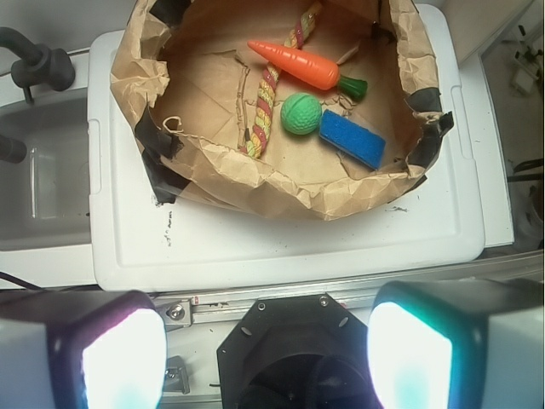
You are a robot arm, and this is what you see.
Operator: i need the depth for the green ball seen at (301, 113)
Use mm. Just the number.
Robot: 277
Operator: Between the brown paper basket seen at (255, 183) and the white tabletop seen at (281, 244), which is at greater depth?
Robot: white tabletop
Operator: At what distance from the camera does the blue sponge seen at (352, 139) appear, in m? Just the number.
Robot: 0.277
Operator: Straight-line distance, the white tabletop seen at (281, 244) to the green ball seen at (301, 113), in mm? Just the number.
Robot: 142
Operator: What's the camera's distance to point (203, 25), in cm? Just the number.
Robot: 30.8
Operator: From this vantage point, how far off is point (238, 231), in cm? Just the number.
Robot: 32.4
